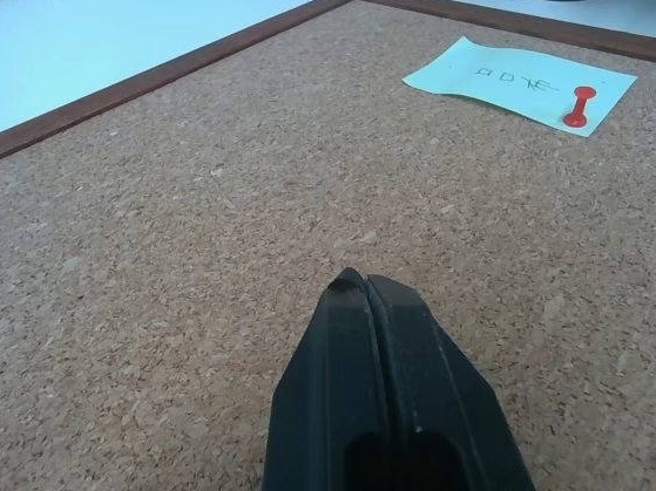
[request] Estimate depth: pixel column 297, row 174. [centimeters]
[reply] 15 cm
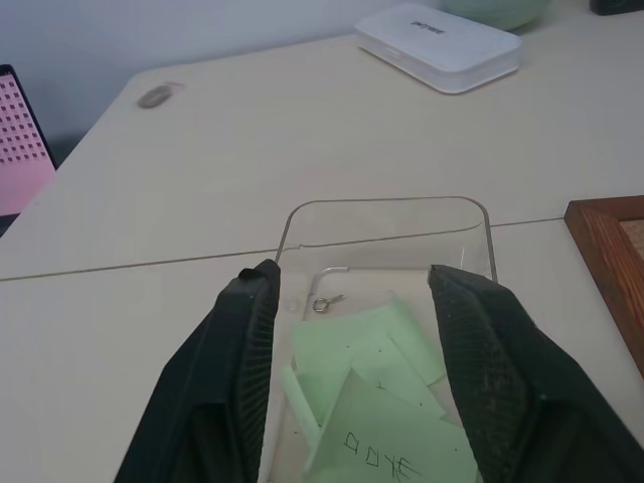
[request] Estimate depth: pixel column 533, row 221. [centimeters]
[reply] 26 cm
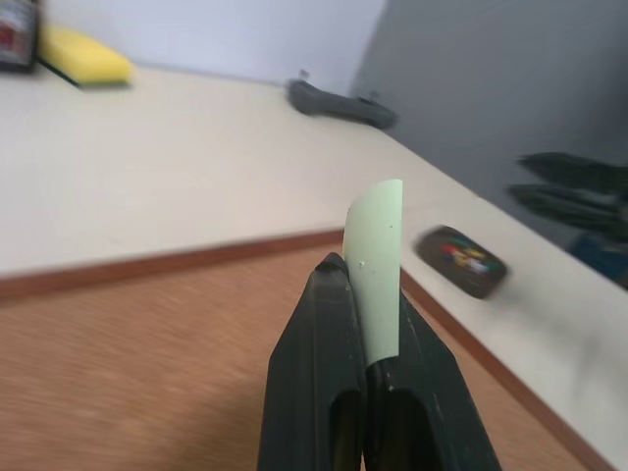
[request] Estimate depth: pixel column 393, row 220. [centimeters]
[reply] 8 cm
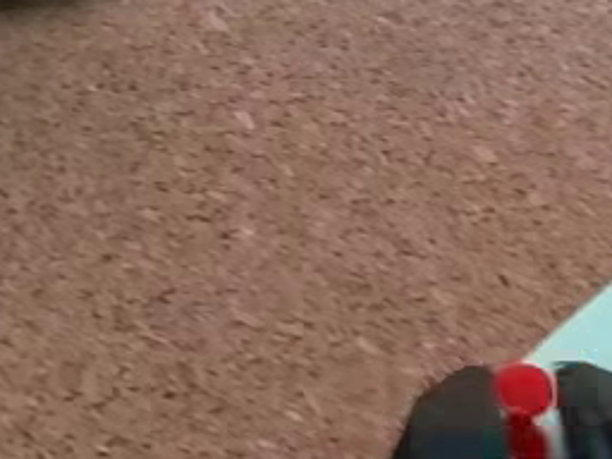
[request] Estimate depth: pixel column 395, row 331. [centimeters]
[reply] 12 cm
